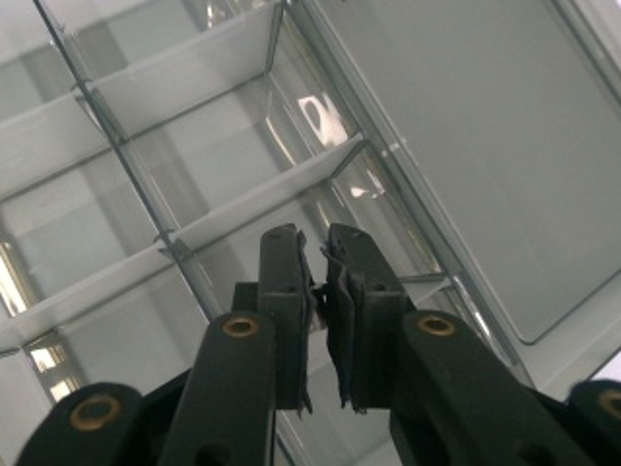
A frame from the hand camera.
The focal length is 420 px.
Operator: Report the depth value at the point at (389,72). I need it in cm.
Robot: It's 16.4 centimeters away.
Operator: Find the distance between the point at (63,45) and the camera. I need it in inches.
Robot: 5.8 inches from the camera.
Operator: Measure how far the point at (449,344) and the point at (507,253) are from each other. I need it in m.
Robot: They're about 0.115 meters apart.
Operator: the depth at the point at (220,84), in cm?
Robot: It's 15.1 centimeters away.
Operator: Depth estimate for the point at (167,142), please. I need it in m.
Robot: That's 0.152 meters.
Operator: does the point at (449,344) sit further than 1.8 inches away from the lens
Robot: Yes.
